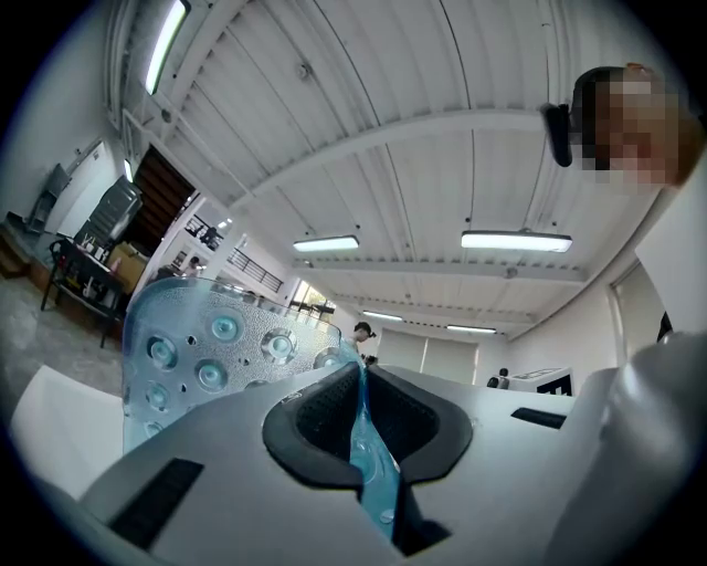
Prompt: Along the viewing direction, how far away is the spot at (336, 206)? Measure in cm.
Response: 210.0

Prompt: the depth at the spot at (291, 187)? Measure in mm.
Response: 1984

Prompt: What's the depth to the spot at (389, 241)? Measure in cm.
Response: 243.4

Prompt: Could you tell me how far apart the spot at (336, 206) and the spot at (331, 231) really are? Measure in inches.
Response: 22.0

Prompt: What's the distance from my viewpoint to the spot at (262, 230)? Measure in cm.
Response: 307.0

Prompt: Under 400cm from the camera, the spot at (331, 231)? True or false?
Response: True

